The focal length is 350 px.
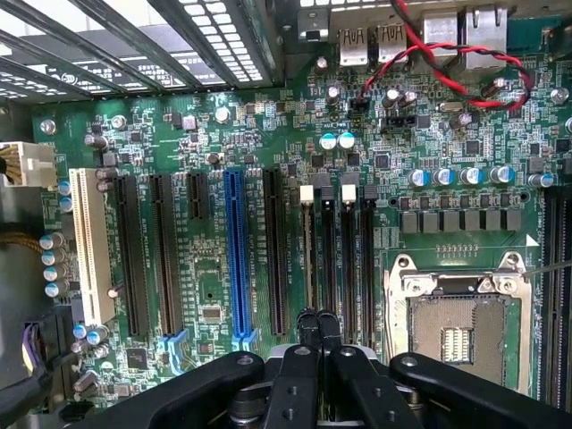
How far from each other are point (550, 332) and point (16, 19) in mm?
260

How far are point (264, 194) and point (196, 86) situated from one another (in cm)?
6.6

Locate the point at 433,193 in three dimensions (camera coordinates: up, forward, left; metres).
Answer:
(0.013, 0.183, -0.077)

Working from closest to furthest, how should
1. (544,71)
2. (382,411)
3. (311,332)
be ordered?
(382,411)
(311,332)
(544,71)

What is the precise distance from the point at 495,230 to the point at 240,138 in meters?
0.140

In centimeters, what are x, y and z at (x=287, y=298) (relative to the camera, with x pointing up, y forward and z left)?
(-4.5, 19.5, -0.1)

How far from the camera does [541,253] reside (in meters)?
0.182

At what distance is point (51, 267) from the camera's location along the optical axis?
0.196 meters

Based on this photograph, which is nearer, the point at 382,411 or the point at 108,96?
the point at 382,411

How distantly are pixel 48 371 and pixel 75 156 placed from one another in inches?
4.42

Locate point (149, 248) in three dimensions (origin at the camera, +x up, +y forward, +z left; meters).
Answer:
(-0.017, 0.199, 0.077)

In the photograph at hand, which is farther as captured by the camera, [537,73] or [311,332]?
[537,73]

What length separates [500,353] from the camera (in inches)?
7.39

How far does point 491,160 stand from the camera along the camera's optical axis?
179mm

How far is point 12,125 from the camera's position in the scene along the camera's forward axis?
0.191m

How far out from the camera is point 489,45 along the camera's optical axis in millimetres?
147

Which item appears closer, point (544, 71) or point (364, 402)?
point (364, 402)

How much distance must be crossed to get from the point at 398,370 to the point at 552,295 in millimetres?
133

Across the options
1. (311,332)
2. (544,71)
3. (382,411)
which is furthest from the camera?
(544,71)

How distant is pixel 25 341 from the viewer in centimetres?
17.6

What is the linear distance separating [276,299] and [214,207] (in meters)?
0.060

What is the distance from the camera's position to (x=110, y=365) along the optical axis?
0.209 meters

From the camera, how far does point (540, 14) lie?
0.514 feet
